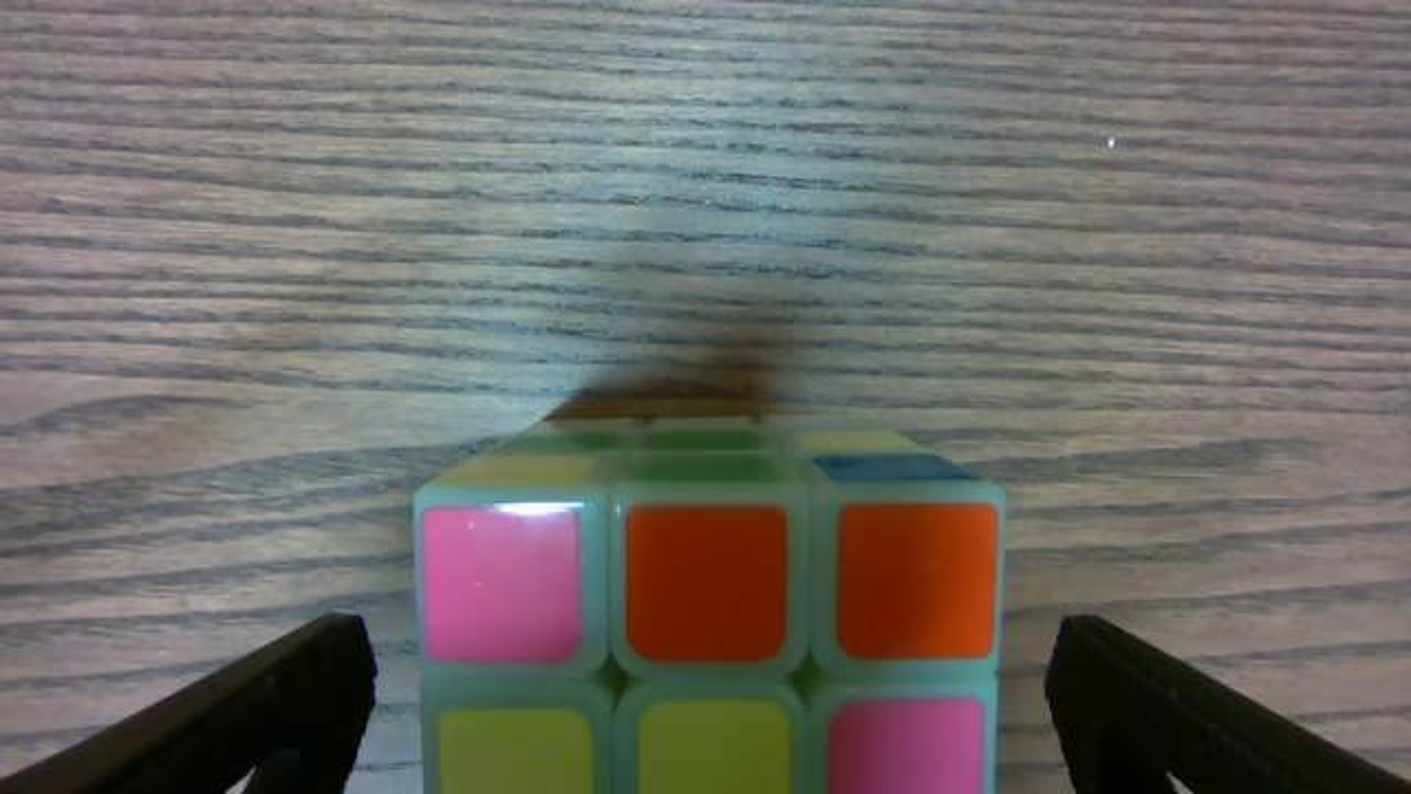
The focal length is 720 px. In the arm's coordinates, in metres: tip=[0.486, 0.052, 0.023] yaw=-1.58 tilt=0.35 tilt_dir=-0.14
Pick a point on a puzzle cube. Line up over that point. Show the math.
Puzzle cube: pixel (711, 578)
Spot straight below the gripper: (697, 657)
Offset right in the picture ≈ 0.000 m
Offset up in the picture ≈ 0.020 m
Picture right, in the arm's axes = (cos(yaw), sin(yaw)) = (cos(-1.58), sin(-1.58)) = (-0.009, -1.000)
Picture up, in the arm's axes = (-sin(yaw), cos(yaw)) = (1.000, -0.009)
Move = offset right · picture right + offset up · picture up = 0.000 · (-0.009, -1.000) + 0.020 · (1.000, -0.009) = (0.020, 0.000) m
Target = tip + move = (0.486, 0.052) + (0.020, 0.000) = (0.506, 0.052) m
Length of the move = √(0.020² + 0.000²) = 0.02000 m
Lined up to begin with (within 0.02 m)? 0.02000 ≥ 0.02, so no
